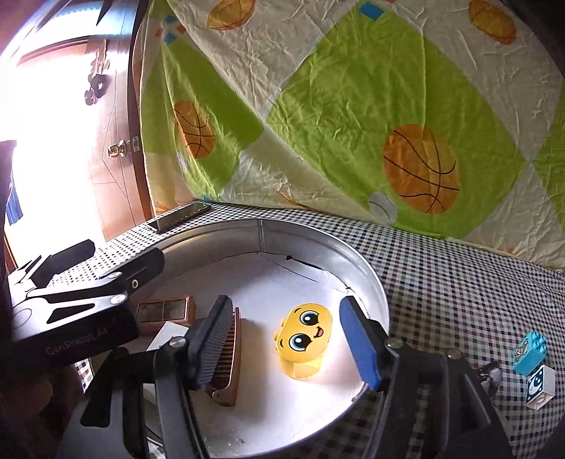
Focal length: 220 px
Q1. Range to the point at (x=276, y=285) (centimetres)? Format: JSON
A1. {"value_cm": 26.2}

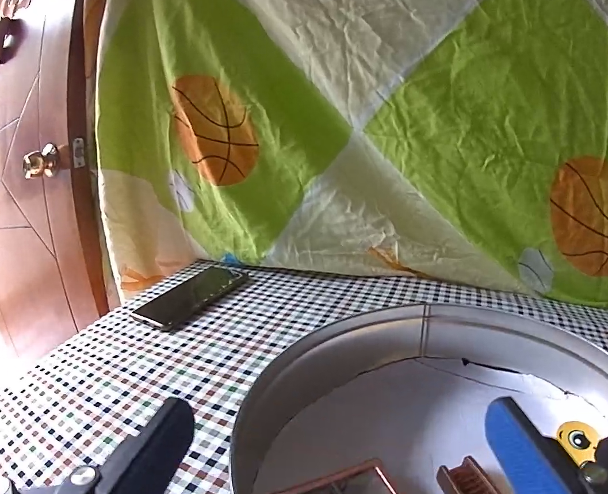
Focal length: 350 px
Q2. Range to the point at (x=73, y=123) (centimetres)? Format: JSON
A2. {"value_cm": 50.8}

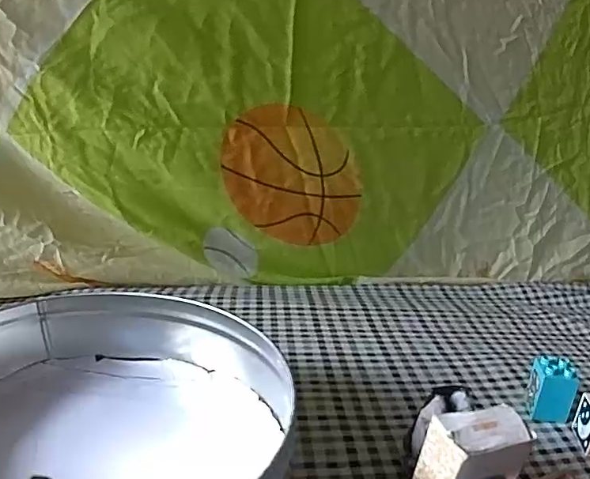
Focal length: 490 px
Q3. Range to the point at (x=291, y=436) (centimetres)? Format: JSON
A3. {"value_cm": 19.7}

